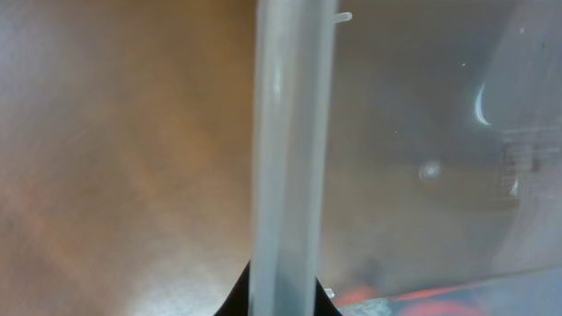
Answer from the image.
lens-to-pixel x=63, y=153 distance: 186 mm
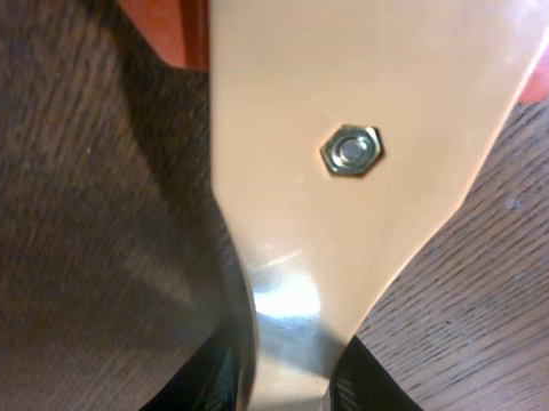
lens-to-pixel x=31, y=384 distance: 113 mm
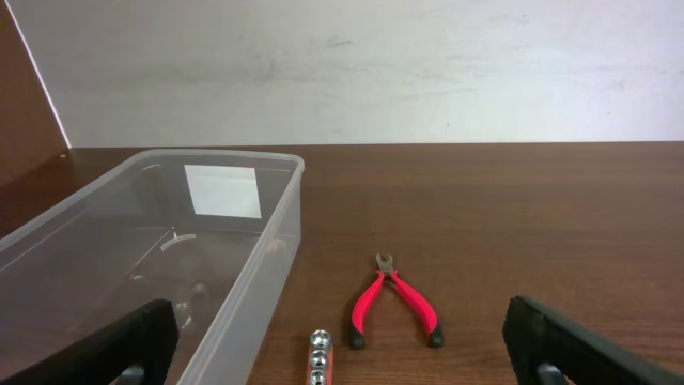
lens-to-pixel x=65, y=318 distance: 308 mm
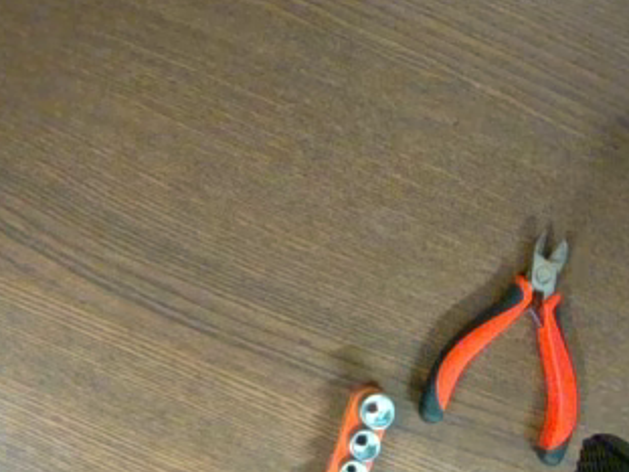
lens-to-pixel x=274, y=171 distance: 328 mm
